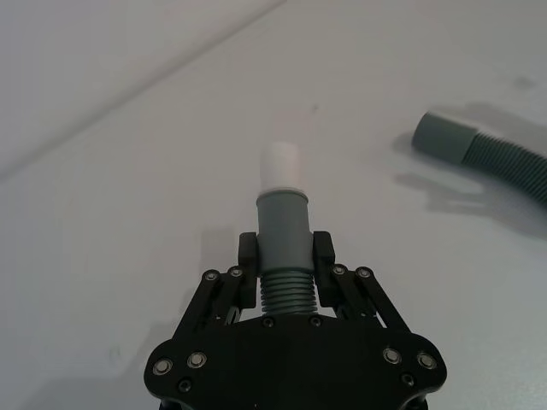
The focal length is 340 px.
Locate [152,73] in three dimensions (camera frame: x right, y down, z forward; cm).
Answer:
(-11.2, -12.5, 31.2)

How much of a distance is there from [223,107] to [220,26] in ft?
0.36

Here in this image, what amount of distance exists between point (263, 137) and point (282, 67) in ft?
0.29

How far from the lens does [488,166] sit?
22.3 centimetres

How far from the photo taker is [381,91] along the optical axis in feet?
0.95

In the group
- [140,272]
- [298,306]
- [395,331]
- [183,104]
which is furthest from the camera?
[183,104]

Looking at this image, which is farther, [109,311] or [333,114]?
[333,114]

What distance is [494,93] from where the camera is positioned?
0.28 metres

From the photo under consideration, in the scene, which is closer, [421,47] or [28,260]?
[28,260]

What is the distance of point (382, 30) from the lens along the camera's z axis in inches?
13.40

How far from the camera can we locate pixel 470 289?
0.19 metres

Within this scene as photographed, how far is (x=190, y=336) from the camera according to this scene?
10.7cm

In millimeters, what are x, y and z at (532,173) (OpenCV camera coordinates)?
(164, -21, 210)

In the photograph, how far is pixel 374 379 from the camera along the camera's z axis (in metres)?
0.09

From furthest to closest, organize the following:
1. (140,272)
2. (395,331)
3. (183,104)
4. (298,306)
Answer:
(183,104), (140,272), (298,306), (395,331)

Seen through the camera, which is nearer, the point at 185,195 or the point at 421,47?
the point at 185,195

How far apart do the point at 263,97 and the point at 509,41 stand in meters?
0.26

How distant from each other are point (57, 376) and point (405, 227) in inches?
8.61

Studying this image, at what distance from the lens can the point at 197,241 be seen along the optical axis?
0.22 meters

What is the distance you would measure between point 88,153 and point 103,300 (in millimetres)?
127

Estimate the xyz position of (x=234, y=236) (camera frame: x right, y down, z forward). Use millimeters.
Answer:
(-25, 19, 220)

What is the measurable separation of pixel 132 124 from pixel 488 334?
0.29 metres

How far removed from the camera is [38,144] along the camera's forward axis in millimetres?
275
